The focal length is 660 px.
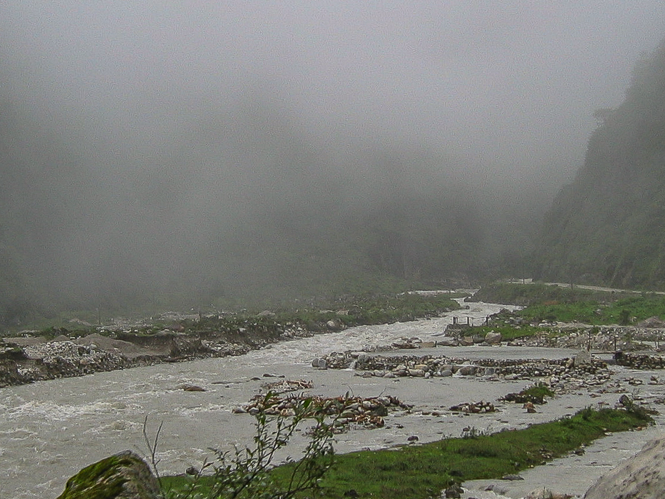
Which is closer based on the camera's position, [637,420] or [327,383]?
[637,420]

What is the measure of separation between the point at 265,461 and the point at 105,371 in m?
36.4

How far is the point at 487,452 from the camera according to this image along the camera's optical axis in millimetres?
24060

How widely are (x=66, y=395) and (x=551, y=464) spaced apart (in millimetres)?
31689

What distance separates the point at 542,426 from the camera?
2812cm

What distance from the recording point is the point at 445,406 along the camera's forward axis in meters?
36.4

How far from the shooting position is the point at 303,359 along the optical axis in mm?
65270

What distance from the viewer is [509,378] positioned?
4748 cm

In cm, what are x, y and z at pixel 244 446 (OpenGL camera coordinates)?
(-335, -751, -2642)

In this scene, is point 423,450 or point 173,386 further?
point 173,386

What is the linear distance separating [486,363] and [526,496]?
128 feet

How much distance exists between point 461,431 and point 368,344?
49.1 metres

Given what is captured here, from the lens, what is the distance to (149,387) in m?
46.2

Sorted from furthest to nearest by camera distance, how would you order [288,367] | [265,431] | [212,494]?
[288,367] > [265,431] > [212,494]

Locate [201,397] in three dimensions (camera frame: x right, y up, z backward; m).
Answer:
(-7.83, -8.84, -41.26)

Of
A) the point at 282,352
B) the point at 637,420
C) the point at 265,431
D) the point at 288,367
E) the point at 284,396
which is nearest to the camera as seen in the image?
the point at 265,431

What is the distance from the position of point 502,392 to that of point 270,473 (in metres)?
25.2

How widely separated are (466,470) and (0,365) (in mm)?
38816

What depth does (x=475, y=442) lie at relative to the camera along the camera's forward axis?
25.3 meters

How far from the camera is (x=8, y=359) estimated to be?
50173mm

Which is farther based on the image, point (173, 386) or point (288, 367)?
point (288, 367)

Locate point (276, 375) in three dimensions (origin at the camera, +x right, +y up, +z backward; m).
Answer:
(-4.20, -9.49, -51.68)

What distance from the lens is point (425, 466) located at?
22.1 m
